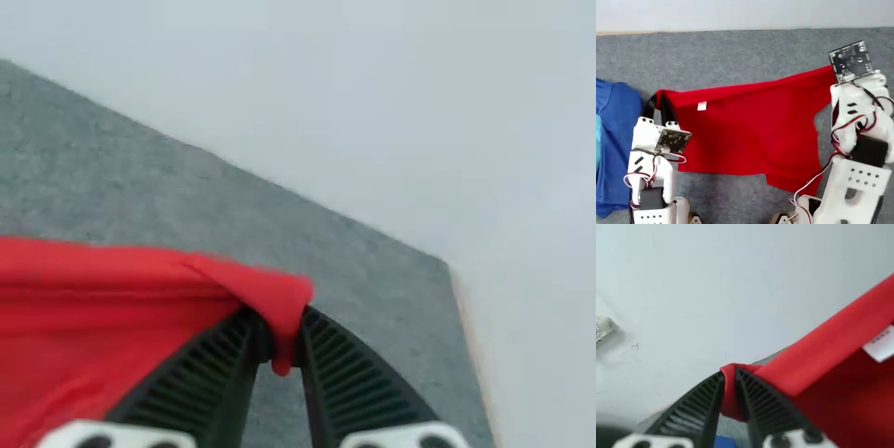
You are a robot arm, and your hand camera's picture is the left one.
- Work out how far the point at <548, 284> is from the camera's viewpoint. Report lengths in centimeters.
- 47.9 cm
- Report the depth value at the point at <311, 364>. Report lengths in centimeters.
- 9.8 cm
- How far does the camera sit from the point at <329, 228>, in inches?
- 20.2 in
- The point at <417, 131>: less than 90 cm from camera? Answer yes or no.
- yes
